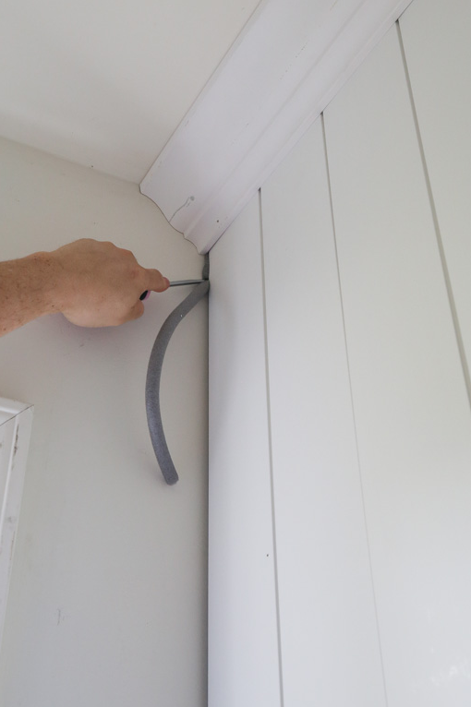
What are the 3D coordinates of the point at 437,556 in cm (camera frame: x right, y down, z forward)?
(17, 17, 55)

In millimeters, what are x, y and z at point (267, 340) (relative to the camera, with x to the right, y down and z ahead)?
(44, -19, 878)

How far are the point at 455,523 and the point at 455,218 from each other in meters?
0.28

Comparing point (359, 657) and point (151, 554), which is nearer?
point (359, 657)

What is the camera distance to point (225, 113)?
0.97 m

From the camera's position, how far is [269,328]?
34.7 inches

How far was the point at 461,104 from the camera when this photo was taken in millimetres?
638

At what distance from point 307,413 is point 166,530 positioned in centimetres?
29

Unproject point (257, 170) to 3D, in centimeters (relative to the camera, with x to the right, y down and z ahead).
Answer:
(3, -29, 99)

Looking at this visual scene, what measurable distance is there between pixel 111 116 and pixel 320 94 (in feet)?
1.19

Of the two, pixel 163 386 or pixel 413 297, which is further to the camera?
pixel 163 386

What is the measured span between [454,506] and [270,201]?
1.88 ft

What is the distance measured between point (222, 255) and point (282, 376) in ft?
1.10

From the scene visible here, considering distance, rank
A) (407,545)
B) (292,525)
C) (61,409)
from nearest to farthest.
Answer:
1. (407,545)
2. (292,525)
3. (61,409)

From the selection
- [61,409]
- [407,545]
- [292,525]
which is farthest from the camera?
[61,409]

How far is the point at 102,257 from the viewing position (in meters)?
0.87

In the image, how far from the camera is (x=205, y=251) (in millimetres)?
1129

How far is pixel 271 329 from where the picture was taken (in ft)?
2.87

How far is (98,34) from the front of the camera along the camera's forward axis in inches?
35.9

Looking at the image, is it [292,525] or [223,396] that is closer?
[292,525]

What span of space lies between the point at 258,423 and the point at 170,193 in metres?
0.47

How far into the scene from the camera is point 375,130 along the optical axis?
2.48 ft

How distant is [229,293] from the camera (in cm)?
102
